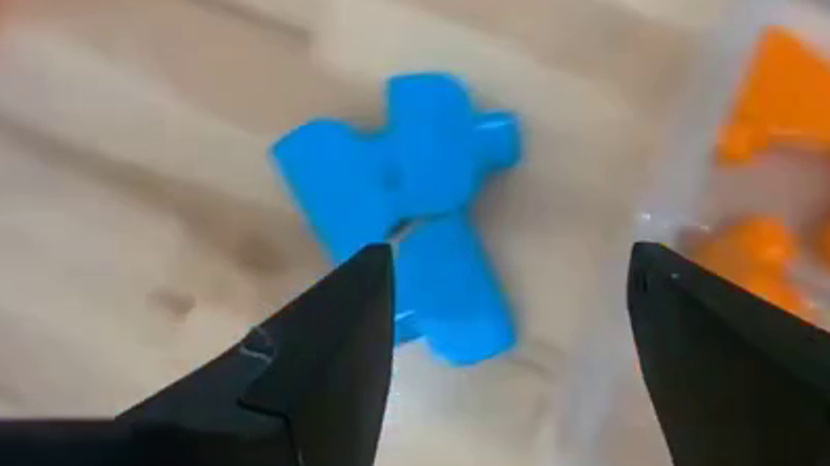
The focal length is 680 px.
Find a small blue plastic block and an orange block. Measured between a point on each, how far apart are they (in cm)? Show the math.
Small blue plastic block: at (394, 178), depth ≈ 30.3 cm
Orange block: at (808, 105), depth ≈ 28.8 cm
Offset in the image plane ≈ 18.0 cm
Depth offset = 30.3 − 28.8 = 1.5 cm
Total distance = √(offset in the image plane² + depth offset²) = √(18.0² + 1.5²) = 18.1 cm
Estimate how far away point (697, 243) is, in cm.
31.9
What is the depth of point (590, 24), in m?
0.33
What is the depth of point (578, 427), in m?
0.32
